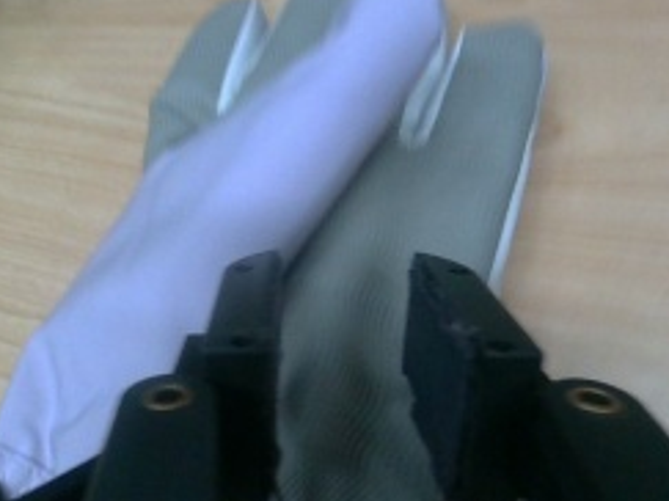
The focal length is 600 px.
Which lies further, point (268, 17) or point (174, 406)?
point (268, 17)

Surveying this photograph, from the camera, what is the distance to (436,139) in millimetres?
148

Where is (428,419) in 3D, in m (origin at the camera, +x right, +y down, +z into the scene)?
(0.013, 0.024, 0.083)

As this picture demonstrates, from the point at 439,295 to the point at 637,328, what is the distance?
0.275 ft

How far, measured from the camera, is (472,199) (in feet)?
0.43

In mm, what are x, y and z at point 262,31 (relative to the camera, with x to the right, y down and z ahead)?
(-25, -76, 209)

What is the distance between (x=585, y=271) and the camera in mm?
158

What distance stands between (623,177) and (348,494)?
12.6 cm

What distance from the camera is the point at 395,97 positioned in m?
0.12

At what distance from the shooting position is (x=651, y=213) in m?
0.17

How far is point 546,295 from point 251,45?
0.399ft

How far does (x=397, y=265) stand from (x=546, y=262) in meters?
0.06

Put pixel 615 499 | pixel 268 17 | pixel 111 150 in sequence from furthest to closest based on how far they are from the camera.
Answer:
pixel 268 17 → pixel 111 150 → pixel 615 499

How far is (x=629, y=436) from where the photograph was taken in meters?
0.07

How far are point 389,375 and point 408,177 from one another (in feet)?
0.17

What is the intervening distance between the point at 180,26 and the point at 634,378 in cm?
20.6

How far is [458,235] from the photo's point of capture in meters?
0.12

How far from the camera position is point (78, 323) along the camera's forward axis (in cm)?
10.4

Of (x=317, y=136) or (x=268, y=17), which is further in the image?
(x=268, y=17)

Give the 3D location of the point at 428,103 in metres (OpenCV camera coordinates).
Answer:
(0.024, -0.039, 0.162)

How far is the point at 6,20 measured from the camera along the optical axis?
0.26 m

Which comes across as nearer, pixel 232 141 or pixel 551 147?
pixel 232 141

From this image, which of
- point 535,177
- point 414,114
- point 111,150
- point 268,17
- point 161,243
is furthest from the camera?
point 268,17
